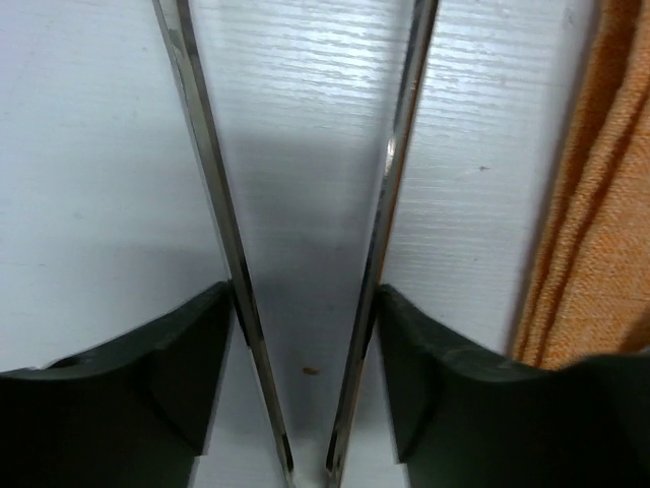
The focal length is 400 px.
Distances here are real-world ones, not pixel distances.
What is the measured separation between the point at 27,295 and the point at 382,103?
5.86 inches

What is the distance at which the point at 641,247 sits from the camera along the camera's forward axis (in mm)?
132

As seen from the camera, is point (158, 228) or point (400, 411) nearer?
point (400, 411)

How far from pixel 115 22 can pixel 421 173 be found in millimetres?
110

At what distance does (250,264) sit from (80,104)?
0.08m

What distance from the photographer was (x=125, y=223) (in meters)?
0.14

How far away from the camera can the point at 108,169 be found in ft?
0.45

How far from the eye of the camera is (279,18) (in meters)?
0.12

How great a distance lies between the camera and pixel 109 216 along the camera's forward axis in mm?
142

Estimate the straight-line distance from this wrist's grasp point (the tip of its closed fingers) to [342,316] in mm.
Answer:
18

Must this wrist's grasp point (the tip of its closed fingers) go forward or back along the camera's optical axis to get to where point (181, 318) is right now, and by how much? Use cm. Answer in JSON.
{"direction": "back", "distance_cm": 4.4}

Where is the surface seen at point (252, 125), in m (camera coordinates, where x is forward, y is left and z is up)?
(0.133, 0.022, 0.041)

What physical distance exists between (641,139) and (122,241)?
0.563 ft

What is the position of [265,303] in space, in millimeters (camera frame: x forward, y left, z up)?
(152, 20, -21)

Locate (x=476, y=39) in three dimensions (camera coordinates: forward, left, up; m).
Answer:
(0.124, -0.050, 0.066)

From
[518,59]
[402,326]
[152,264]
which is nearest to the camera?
[402,326]

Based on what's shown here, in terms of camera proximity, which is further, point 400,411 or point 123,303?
point 123,303

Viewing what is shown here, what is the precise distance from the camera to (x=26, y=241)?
145mm

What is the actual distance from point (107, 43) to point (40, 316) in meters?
0.10

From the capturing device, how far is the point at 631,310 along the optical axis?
139 mm

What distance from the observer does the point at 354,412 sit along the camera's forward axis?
0.17m

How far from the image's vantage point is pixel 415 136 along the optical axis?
0.13 m

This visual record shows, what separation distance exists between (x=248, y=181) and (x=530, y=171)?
9.7 cm

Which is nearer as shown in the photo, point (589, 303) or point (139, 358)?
point (139, 358)

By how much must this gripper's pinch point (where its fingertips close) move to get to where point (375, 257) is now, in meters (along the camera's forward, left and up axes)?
(-0.003, -0.027, 0.013)

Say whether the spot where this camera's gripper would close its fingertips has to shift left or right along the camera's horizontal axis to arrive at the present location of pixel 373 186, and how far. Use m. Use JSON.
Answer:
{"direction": "right", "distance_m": 0.025}

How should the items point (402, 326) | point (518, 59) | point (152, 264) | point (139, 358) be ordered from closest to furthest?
point (139, 358), point (402, 326), point (518, 59), point (152, 264)
